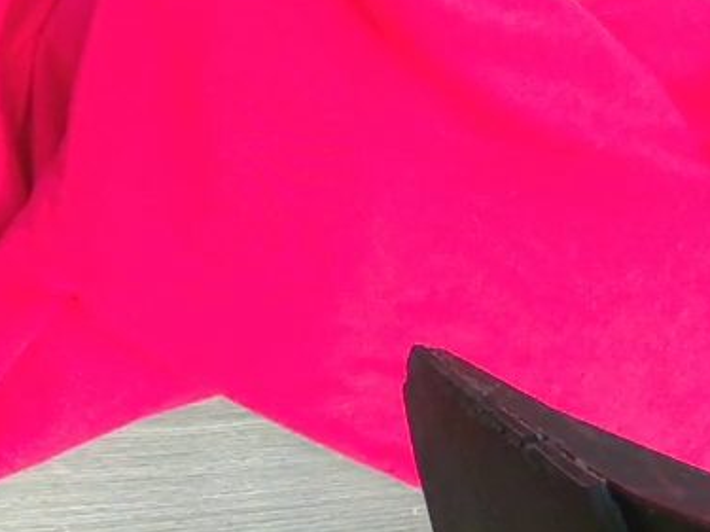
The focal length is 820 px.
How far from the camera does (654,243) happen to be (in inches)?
18.55

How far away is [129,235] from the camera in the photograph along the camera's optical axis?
283mm

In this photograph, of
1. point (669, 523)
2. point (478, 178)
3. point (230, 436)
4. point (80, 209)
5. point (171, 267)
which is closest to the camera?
point (669, 523)

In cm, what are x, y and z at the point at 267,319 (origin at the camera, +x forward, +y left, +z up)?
(34.2, 3.7, -2.2)

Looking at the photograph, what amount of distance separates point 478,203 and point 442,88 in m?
0.078

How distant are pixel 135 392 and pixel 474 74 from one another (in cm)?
18.0

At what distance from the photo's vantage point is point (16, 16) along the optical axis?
0.280 meters

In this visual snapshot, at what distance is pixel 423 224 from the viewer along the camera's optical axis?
38.3 centimetres

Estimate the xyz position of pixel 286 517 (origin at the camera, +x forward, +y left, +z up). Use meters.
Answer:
(0.385, 0.033, -0.118)

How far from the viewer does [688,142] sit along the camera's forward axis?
41.3 centimetres

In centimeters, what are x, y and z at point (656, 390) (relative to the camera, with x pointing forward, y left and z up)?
(49.2, -16.1, -6.9)

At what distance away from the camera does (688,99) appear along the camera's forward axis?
424 mm

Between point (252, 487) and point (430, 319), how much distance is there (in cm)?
11.6

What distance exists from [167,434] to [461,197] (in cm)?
17.1

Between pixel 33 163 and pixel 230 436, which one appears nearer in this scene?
pixel 33 163

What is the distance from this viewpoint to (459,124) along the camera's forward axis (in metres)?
0.364

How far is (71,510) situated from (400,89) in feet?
0.721

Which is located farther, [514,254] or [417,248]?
[514,254]

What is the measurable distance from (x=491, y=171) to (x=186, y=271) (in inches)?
6.33

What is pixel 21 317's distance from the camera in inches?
10.73

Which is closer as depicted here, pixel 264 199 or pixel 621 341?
pixel 264 199

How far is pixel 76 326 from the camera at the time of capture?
286 millimetres

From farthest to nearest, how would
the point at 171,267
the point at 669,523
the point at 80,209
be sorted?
1. the point at 171,267
2. the point at 80,209
3. the point at 669,523
